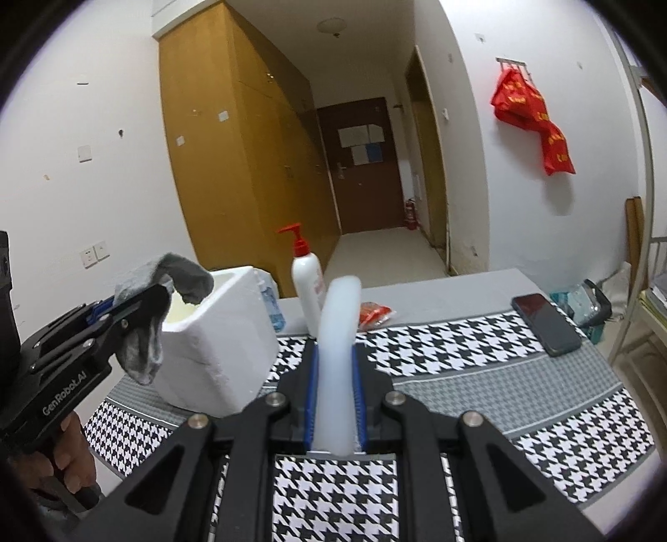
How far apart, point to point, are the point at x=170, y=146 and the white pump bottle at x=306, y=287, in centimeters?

Roughly 164.0 centimeters.

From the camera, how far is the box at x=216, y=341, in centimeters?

Approximately 27.4 centimeters.

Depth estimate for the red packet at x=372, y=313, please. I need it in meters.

About 0.441 meters.

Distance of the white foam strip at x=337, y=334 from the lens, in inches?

4.9 inches or so.

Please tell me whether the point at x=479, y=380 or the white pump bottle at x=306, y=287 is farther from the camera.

The white pump bottle at x=306, y=287 sits farther back.

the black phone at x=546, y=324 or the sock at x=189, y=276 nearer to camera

That would be the sock.

